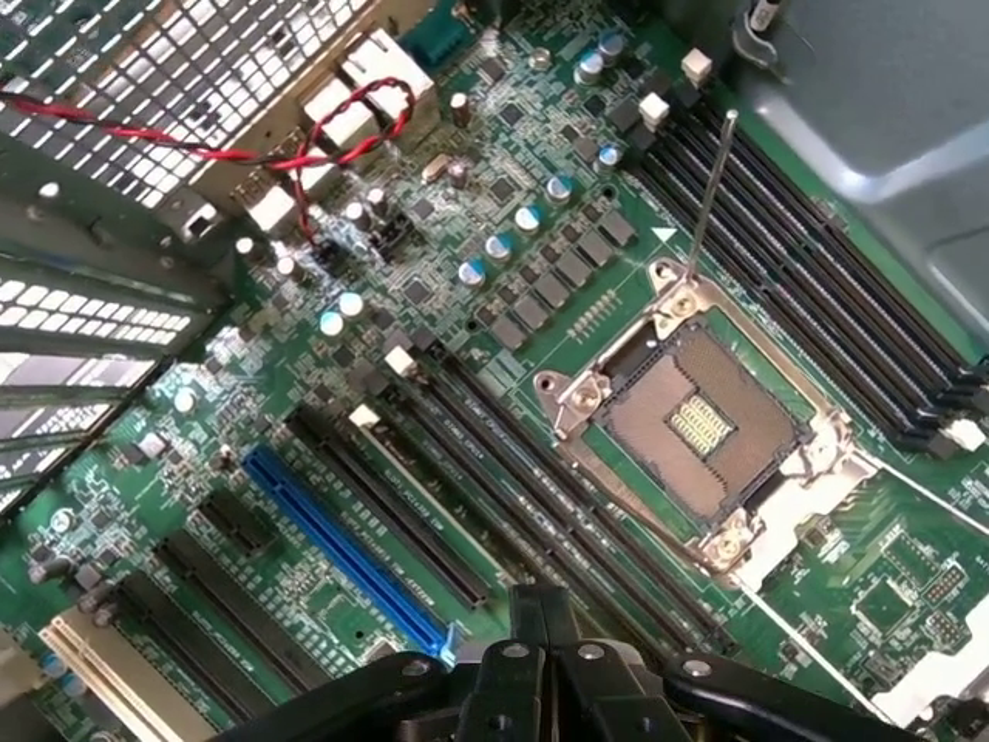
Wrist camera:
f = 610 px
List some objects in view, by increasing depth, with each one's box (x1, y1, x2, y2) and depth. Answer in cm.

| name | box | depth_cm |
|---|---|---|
| beige PCI slot | [40, 609, 216, 742] | 19.3 |
| black PCIe slot | [155, 530, 329, 693] | 19.8 |
| silver cylindrical capacitor | [345, 201, 372, 232] | 19.9 |
| silver cylindrical capacitor | [366, 187, 389, 220] | 19.9 |
| silver cylindrical capacitor | [450, 93, 471, 128] | 19.9 |
| black RAM slot | [198, 490, 275, 556] | 19.9 |
| blue PCIe slot | [243, 445, 447, 657] | 20.0 |
| black PCIe slot | [286, 407, 488, 609] | 20.0 |
| silver cylindrical capacitor | [28, 556, 73, 584] | 20.1 |
| silver cylindrical capacitor | [545, 175, 573, 206] | 20.3 |
| black PCIe slot | [116, 572, 275, 723] | 20.4 |
| silver cylindrical capacitor | [596, 31, 626, 68] | 20.4 |
| silver cylindrical capacitor | [573, 51, 604, 85] | 20.4 |
| black PCIe slot | [385, 388, 672, 665] | 20.6 |
| black PCIe slot | [697, 104, 987, 393] | 20.8 |
| black PCIe slot | [658, 145, 940, 434] | 20.8 |
| green motherboard | [0, 3, 989, 705] | 21.1 |

